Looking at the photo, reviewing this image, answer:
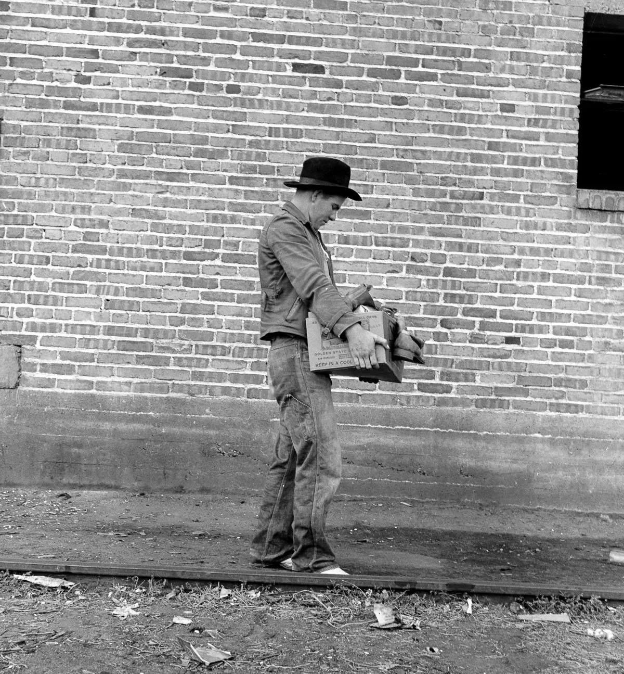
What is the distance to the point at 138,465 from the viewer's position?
6.04 metres

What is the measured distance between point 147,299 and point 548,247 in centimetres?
317

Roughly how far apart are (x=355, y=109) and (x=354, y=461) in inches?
108

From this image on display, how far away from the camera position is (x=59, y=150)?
6.07 m

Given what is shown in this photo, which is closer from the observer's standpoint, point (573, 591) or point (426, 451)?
point (573, 591)

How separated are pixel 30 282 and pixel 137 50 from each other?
198cm

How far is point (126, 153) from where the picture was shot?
6.08 meters

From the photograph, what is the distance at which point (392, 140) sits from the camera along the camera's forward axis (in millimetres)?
6117

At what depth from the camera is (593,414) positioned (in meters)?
6.13

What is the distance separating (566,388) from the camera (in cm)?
614

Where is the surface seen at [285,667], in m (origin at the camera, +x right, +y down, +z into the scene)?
(-0.11, 1.37, 3.24)

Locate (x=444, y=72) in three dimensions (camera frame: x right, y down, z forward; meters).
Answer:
(1.03, -2.07, 6.11)

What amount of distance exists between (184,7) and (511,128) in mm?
2713

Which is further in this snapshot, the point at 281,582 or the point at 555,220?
the point at 555,220

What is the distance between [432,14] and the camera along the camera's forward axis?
6.09 m

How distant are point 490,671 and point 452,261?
348 cm

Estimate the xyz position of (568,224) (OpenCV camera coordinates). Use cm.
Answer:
(202, -89, 618)

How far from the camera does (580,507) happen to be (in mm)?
6090

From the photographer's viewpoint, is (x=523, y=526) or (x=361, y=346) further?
(x=523, y=526)

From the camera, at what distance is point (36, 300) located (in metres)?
6.07

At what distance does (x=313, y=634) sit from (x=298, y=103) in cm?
405
